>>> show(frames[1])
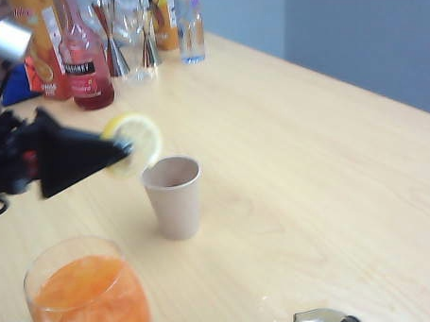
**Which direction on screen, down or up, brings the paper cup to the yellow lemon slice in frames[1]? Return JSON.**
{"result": "up"}

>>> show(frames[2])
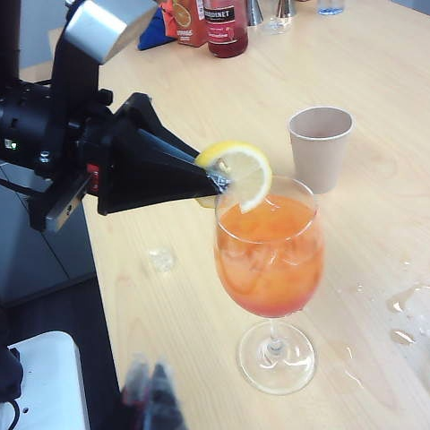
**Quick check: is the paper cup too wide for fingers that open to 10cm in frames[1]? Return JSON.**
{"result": false}

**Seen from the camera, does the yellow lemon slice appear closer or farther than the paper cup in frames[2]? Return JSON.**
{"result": "closer"}

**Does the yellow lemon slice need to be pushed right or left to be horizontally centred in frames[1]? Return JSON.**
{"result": "right"}

